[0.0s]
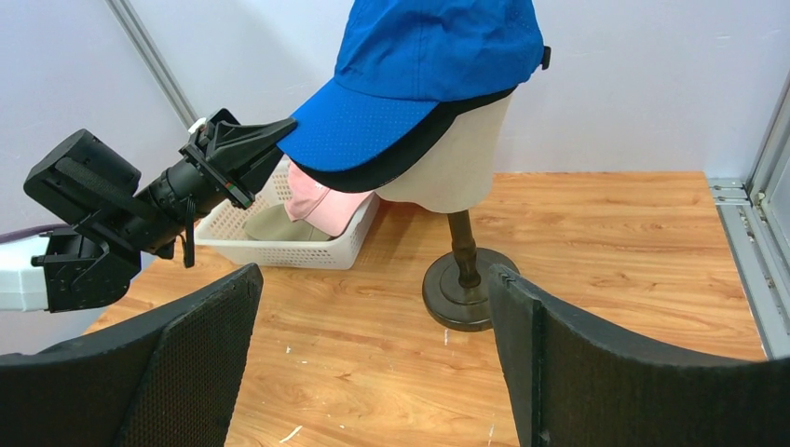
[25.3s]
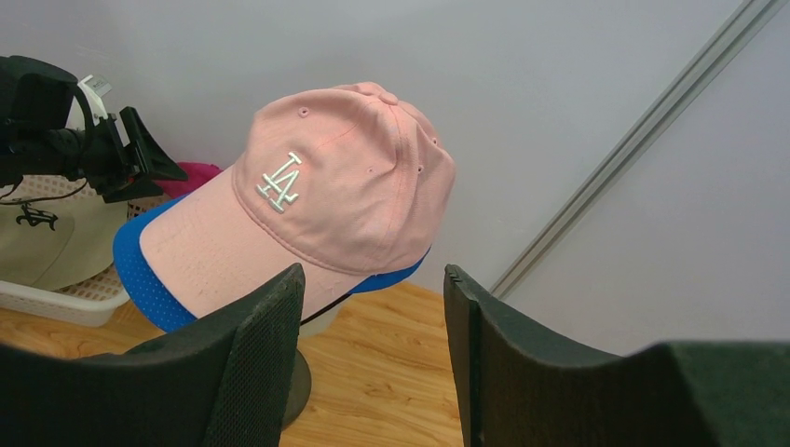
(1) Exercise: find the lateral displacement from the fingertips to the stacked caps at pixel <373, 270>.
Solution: Left 0.9 cm
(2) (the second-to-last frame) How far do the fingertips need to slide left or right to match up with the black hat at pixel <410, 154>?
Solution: Right 2.2 cm
